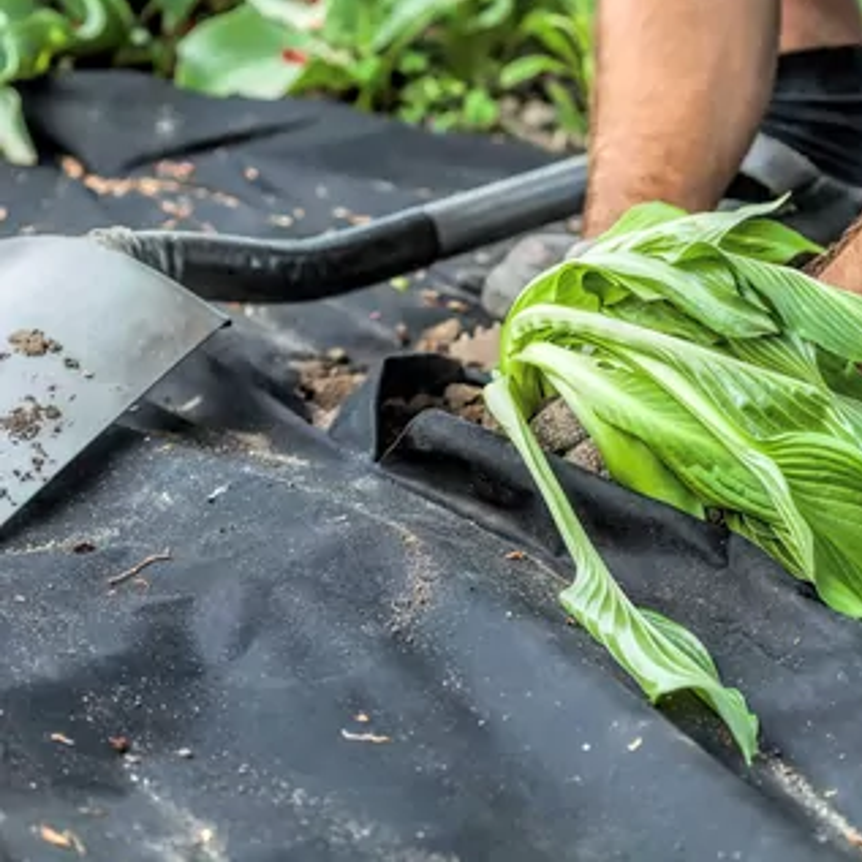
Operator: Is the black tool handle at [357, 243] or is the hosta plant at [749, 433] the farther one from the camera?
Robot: The black tool handle.
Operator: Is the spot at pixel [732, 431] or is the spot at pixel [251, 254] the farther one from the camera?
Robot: The spot at pixel [251, 254].
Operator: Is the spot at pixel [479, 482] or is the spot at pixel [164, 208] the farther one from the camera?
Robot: The spot at pixel [164, 208].
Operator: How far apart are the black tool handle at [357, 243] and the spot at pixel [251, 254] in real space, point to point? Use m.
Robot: 0.09 m.
